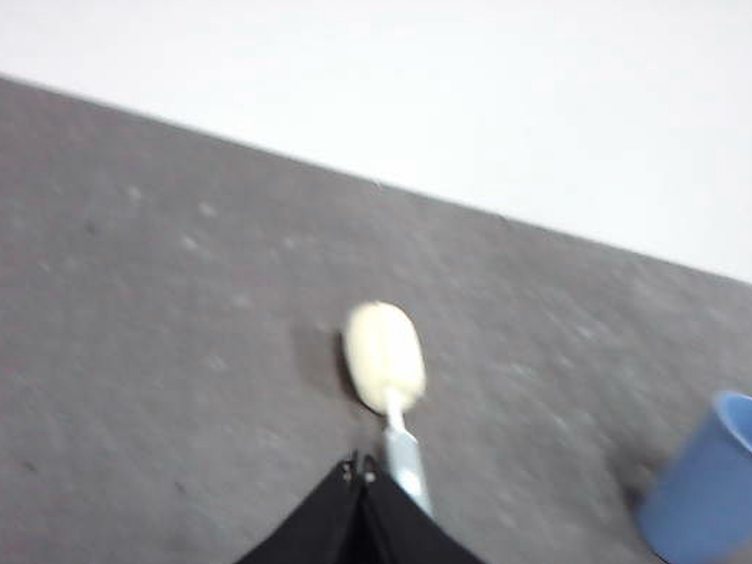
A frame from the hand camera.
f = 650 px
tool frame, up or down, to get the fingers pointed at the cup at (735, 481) It's down in the gripper's frame.
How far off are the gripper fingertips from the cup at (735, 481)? That's about 35.4 centimetres.
